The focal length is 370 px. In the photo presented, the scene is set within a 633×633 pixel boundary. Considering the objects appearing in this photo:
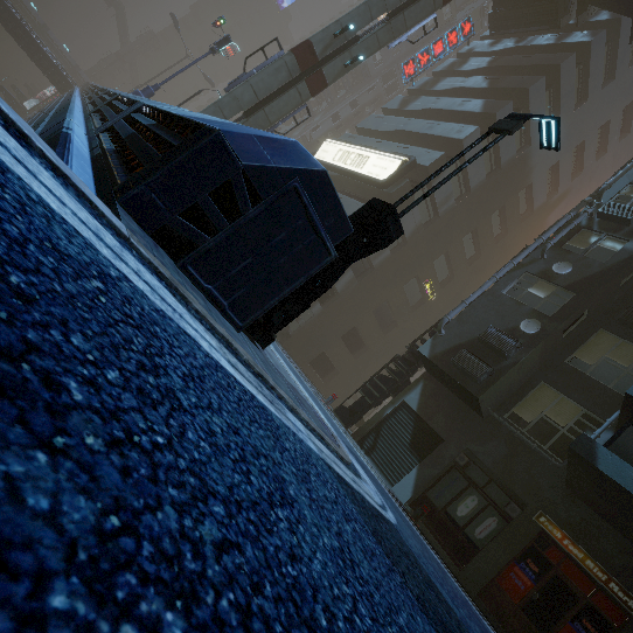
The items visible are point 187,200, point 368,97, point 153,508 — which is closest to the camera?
point 153,508

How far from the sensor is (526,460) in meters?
11.4

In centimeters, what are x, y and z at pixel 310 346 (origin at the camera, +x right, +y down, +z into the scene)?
(-39, 208, 2584)

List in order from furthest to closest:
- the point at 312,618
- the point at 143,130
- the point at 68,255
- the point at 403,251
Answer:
the point at 403,251
the point at 143,130
the point at 68,255
the point at 312,618

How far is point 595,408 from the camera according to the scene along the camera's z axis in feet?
37.7

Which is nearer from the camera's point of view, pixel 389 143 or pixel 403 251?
pixel 403 251

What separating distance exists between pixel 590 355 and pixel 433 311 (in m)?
17.9

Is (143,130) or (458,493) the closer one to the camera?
(143,130)

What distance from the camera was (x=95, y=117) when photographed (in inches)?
425

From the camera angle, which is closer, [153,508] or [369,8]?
[153,508]

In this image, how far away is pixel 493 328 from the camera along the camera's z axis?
12.8 metres

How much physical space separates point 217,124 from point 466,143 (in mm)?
23691

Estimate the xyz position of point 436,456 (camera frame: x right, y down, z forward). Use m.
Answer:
(4.17, 4.84, 12.69)

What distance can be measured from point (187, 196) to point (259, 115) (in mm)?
17019

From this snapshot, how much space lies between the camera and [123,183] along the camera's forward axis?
12.7 ft

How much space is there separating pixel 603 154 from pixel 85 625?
42627mm

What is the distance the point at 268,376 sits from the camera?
13.3ft

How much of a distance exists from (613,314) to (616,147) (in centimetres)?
2843

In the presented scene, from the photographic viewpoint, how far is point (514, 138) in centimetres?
2576

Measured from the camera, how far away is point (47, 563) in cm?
50

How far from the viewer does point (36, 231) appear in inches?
51.1

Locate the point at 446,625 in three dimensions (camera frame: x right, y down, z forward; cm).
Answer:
(104, 247, 290)

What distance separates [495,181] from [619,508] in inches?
948
